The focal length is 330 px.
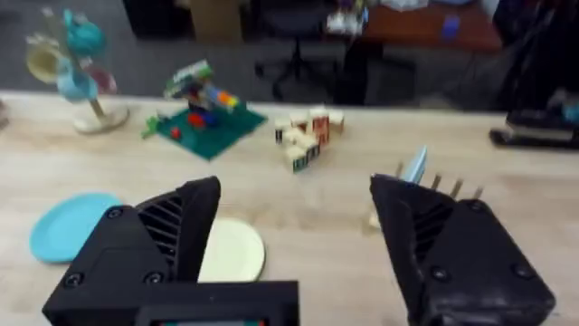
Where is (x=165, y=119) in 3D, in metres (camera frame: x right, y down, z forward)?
(-0.250, -0.077, 0.644)

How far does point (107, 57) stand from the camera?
9.756ft

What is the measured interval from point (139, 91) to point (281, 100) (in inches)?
42.55

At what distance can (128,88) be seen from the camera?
252.9 centimetres

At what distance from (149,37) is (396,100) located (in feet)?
8.238

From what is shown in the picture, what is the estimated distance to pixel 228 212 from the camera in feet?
1.555

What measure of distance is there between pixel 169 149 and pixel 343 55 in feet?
8.502

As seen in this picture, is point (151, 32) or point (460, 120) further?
point (151, 32)

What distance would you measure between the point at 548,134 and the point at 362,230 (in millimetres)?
396

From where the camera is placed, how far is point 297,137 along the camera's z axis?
1.836ft

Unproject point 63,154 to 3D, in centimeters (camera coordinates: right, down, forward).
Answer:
(-39.9, -0.7, 57.3)

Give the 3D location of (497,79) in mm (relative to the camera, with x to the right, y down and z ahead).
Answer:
(1582, -616, 2569)

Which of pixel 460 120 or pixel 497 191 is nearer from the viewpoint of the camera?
pixel 497 191

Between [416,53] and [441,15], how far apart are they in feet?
5.025

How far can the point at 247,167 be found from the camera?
0.546m

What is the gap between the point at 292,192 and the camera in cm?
50.3

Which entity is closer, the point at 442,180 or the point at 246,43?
the point at 442,180

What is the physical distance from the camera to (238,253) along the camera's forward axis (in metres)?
0.421

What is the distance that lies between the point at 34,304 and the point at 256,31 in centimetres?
341.4

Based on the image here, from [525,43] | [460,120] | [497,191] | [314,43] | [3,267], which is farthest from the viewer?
[314,43]

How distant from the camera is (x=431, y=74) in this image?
263.3 cm

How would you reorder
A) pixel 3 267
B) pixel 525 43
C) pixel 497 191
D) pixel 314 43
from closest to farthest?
pixel 3 267 → pixel 497 191 → pixel 525 43 → pixel 314 43

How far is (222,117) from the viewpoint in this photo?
65.5 centimetres
